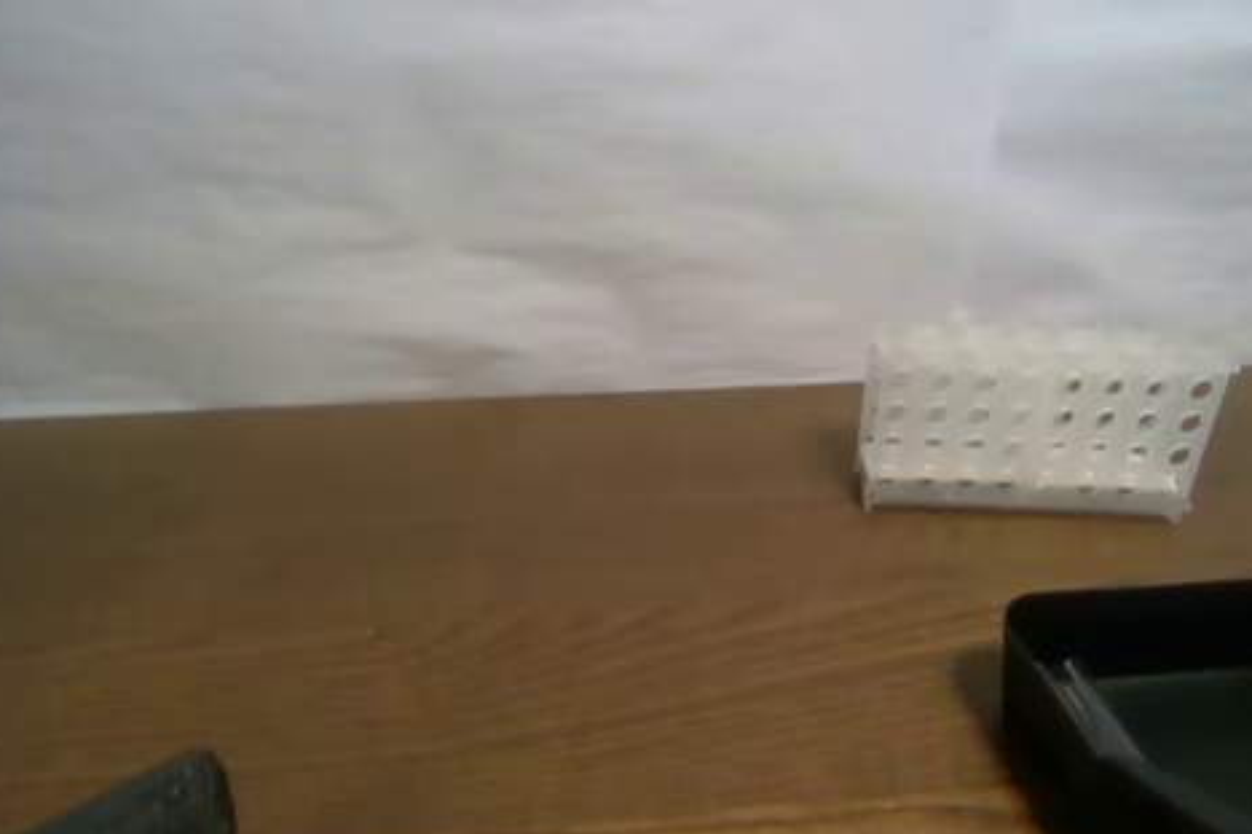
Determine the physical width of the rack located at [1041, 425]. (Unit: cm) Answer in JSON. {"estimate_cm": 10.1}
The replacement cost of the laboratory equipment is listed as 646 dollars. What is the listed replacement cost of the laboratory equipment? 646 dollars
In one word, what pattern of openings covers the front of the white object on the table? Holes
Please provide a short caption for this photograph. White rack and black tray on a wooden table
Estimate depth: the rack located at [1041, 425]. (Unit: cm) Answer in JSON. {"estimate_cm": 47.9}
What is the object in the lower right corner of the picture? A black open tray
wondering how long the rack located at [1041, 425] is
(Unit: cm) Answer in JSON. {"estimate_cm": 18.9}
